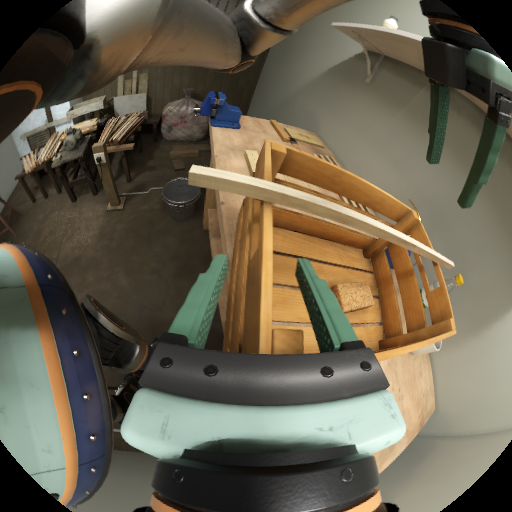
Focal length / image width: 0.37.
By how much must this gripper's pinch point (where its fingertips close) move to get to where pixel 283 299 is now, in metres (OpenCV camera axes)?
(0.047, 0.075, 0.185)

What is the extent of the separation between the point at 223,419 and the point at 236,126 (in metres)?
0.85

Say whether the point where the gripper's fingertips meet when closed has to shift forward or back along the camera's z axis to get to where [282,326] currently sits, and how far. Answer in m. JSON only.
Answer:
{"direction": "forward", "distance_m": 0.158}

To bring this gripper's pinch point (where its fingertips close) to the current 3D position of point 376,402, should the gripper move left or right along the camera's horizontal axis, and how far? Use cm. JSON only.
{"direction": "right", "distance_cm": 3.0}

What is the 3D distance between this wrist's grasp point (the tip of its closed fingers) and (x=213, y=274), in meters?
0.05

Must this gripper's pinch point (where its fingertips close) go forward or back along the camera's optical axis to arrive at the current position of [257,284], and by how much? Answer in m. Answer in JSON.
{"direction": "back", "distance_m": 0.020}

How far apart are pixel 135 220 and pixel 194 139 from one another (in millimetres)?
1345

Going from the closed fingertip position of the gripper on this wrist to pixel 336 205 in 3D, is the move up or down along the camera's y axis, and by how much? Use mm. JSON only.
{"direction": "up", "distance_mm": 62}

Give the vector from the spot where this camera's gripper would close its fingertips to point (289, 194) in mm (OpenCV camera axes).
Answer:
(26, -65, 1)

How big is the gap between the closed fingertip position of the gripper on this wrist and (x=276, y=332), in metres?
0.07

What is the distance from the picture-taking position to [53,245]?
92.9 centimetres

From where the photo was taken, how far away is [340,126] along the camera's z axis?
0.75m

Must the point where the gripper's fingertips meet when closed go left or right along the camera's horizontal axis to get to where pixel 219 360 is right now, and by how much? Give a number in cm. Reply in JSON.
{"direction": "left", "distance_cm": 1.7}

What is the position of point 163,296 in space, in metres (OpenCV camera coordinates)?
(-0.594, 0.260, 1.103)

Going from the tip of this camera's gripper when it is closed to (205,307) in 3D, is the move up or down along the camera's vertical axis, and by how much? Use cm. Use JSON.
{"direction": "down", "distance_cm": 1.9}

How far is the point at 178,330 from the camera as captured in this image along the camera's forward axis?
77 mm

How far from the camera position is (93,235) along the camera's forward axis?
3.636ft

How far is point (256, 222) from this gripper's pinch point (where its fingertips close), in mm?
69

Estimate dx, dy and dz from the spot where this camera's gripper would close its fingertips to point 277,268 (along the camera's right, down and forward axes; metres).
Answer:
(0.038, 0.017, 0.215)

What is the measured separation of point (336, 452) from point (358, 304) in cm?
40.4
